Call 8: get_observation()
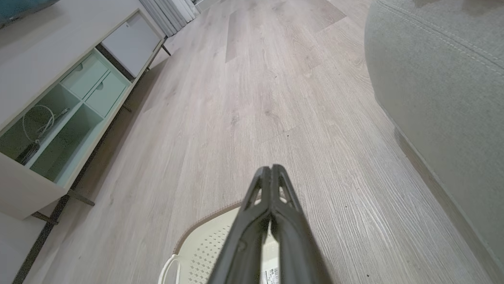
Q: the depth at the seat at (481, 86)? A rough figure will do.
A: About 21cm.
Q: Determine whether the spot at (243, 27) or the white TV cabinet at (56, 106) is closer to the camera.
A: The white TV cabinet at (56, 106).
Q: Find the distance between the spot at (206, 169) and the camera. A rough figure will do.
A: About 95cm.
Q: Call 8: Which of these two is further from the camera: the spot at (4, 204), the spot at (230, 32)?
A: The spot at (230, 32).
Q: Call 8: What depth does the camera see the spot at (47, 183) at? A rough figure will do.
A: About 109cm.
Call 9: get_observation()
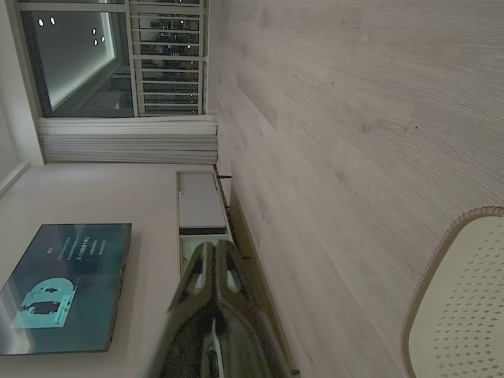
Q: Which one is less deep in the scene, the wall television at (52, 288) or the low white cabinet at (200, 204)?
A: The wall television.
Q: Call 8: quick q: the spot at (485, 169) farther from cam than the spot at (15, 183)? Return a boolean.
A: False
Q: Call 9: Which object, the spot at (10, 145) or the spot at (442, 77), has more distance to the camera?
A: The spot at (10, 145).
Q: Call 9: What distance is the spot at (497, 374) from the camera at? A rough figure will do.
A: About 51cm.
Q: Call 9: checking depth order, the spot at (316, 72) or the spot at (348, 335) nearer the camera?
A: The spot at (348, 335).
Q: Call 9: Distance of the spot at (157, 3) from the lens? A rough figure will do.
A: About 388cm.
